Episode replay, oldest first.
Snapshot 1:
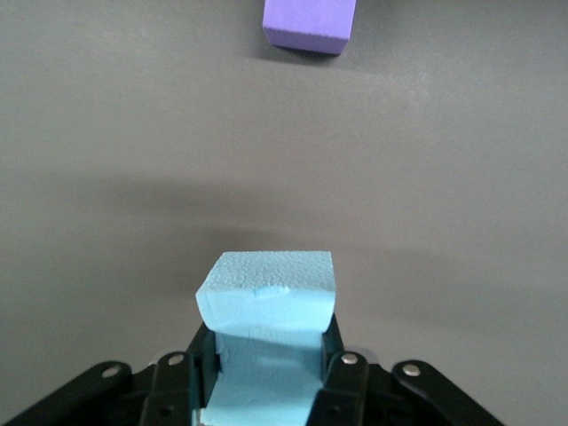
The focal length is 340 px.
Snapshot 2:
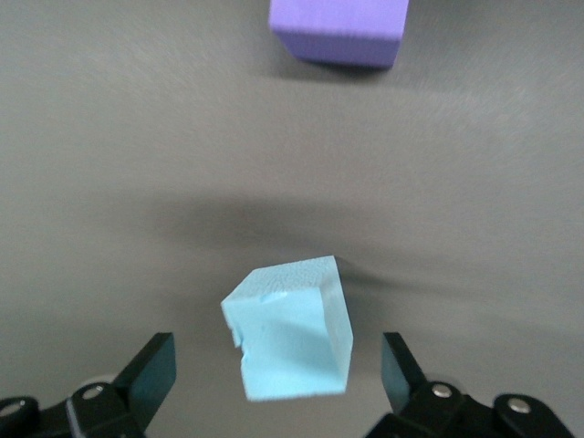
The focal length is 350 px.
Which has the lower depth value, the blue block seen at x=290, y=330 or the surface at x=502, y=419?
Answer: surface at x=502, y=419
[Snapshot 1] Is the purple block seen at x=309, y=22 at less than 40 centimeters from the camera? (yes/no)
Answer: Yes.
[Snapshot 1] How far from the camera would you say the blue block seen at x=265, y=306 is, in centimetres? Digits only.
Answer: 14.1
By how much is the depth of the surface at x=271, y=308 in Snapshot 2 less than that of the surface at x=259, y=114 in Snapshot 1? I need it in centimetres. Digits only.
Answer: 13.4
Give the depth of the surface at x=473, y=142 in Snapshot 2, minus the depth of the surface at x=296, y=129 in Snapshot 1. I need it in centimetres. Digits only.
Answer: -9.9
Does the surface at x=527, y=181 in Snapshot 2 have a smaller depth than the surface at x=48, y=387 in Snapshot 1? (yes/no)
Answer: Yes.
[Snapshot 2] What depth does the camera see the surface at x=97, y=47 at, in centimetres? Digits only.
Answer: 24.6
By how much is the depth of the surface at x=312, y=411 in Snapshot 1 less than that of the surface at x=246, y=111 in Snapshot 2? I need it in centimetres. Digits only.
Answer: 14.9
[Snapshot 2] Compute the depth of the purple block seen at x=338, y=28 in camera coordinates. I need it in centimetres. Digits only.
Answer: 16.2
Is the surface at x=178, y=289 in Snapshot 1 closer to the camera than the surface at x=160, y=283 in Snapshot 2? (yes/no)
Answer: No.
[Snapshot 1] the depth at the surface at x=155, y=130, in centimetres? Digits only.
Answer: 31.6
